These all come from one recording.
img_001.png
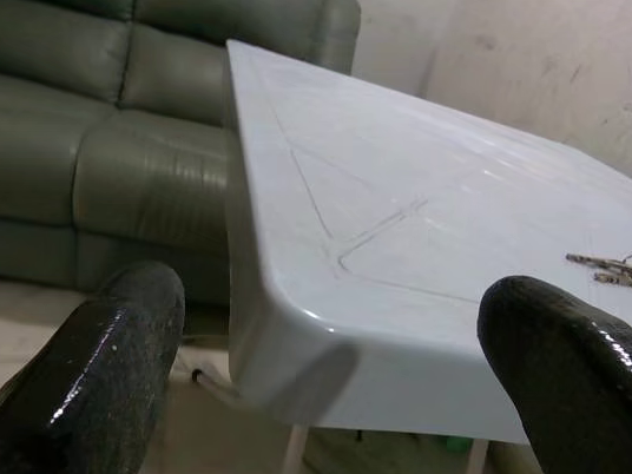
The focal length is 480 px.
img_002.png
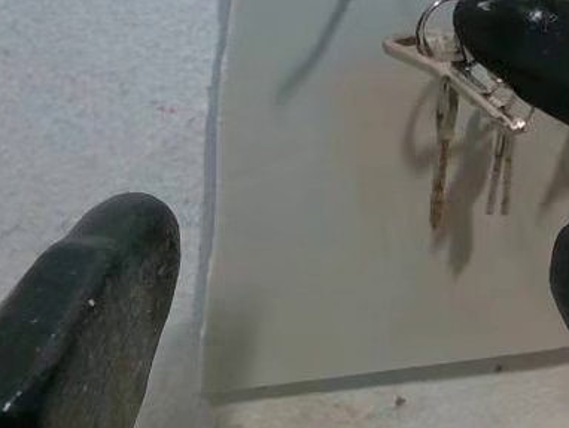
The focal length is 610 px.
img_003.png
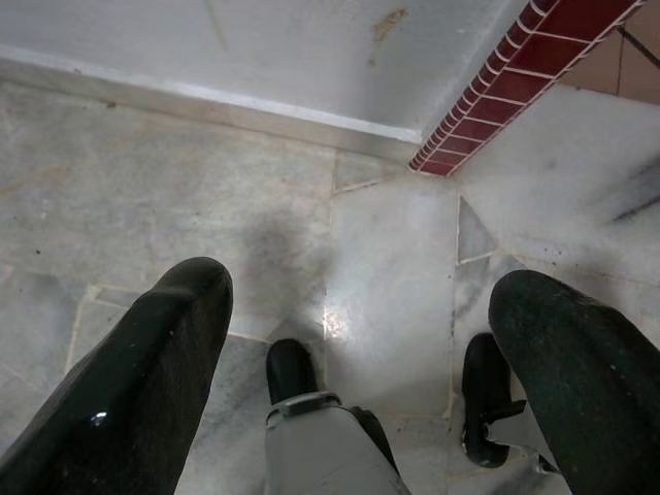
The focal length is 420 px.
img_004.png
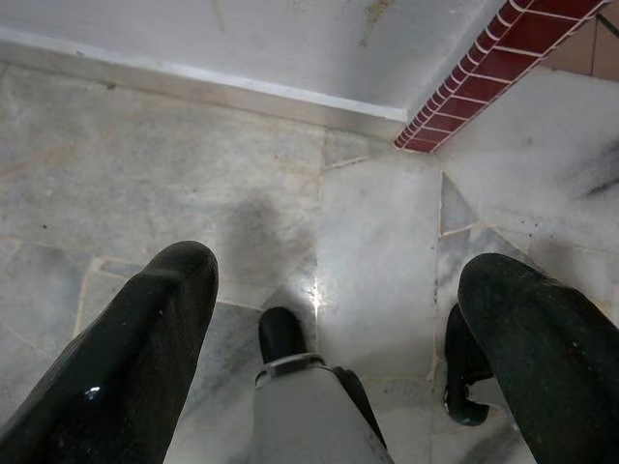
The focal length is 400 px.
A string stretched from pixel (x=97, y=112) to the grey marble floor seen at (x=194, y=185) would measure 0.21 m.
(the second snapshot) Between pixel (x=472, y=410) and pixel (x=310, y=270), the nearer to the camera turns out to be pixel (x=310, y=270).
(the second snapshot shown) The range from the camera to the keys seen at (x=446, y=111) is 0.24 m.
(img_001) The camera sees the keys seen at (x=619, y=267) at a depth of 0.33 m.
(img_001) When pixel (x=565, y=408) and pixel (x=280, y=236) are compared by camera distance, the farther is pixel (x=280, y=236).
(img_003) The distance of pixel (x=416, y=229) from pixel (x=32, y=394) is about 0.64 m.
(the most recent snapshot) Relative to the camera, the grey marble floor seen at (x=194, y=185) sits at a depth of 0.66 m.
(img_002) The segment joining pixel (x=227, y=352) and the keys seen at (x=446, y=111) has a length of 0.13 m.
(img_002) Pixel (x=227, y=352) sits 0.24 m from the camera.
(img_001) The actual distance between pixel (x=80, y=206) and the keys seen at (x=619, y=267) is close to 0.91 m.
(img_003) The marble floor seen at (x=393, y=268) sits 0.67 m from the camera.
